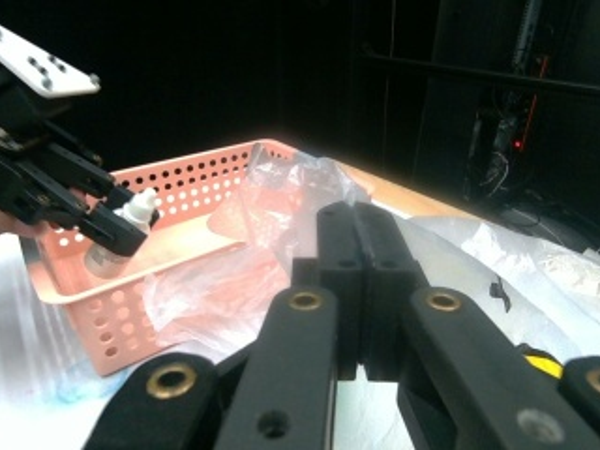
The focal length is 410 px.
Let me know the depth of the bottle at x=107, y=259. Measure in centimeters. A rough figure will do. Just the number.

31

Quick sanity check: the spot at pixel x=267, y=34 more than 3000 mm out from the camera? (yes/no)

No.

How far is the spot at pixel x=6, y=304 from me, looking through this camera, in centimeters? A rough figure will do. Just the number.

39

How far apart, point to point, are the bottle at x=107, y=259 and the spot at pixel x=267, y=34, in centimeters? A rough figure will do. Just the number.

126

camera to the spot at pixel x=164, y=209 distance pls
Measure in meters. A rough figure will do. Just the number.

0.50

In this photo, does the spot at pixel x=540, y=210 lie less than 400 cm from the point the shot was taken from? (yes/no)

Yes.

